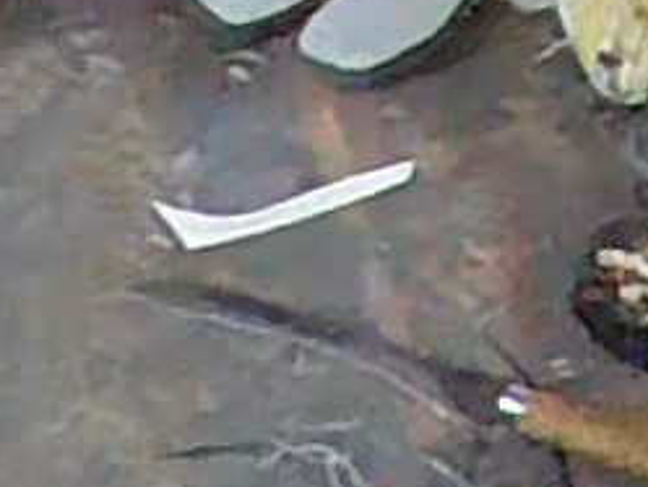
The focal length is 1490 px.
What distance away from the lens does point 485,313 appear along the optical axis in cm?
83.8

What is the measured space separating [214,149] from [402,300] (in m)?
0.18

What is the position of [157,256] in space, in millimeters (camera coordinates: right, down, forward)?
(-94, 7, 835)

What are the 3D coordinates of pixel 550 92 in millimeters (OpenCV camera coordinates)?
(148, -100, 995)

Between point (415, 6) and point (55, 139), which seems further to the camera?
point (415, 6)

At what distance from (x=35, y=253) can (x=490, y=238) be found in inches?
10.50

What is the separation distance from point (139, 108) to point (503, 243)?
249mm

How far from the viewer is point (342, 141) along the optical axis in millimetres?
968

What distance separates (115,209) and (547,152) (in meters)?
0.28

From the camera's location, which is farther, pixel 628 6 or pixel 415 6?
pixel 415 6

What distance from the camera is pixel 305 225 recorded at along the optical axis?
0.87m

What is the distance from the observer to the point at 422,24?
1.01 meters

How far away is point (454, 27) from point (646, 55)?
13.5 centimetres

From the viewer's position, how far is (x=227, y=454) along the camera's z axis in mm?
738

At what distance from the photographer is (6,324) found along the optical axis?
799mm

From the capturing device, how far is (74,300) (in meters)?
0.81

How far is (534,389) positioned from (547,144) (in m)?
0.23

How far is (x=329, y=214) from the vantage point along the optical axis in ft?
2.89

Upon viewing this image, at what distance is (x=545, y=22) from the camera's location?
1.04m

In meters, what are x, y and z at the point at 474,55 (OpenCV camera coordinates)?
(0.101, -0.127, 1.012)
